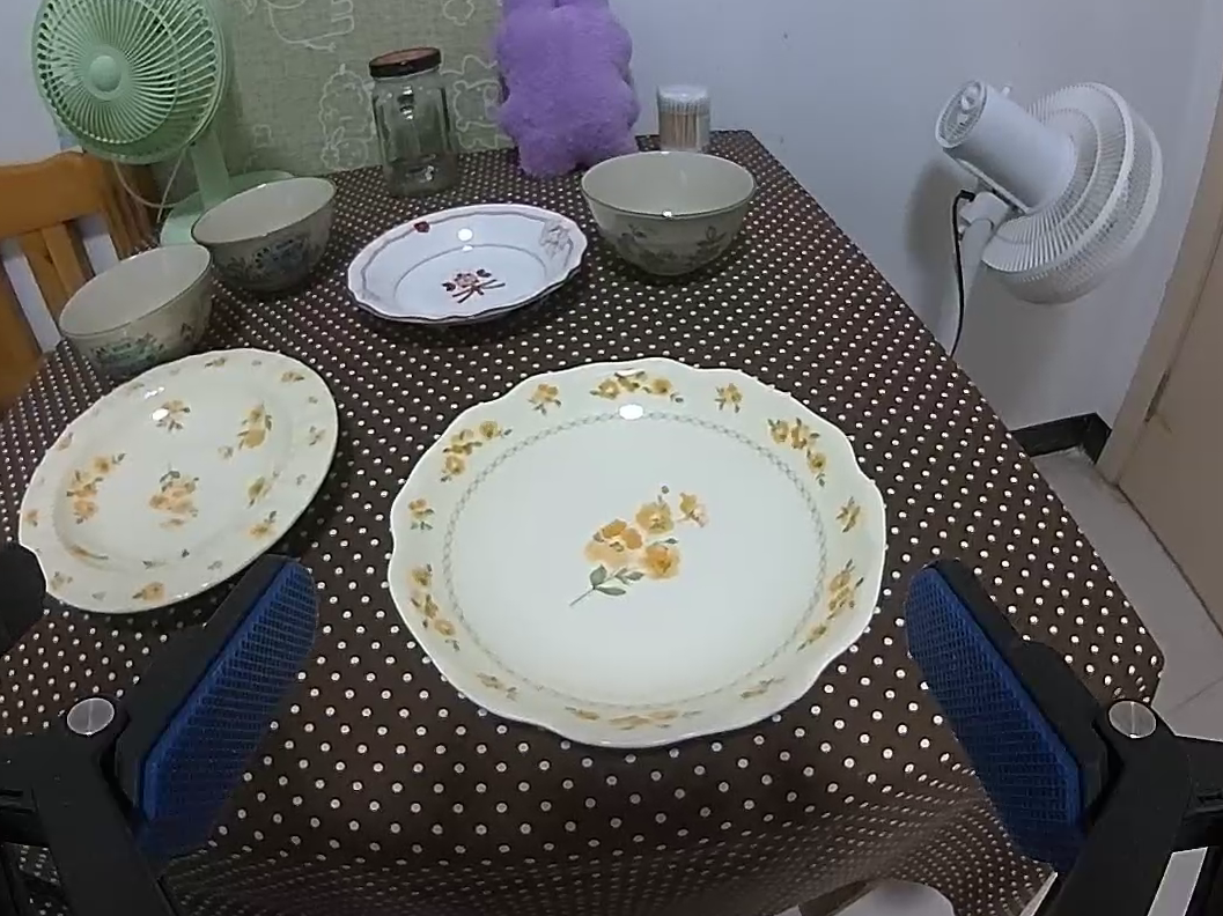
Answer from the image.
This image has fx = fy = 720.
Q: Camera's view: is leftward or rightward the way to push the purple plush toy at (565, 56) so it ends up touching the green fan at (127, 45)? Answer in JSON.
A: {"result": "leftward"}
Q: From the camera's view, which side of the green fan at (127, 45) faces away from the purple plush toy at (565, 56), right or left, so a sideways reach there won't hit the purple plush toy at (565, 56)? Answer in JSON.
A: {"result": "left"}
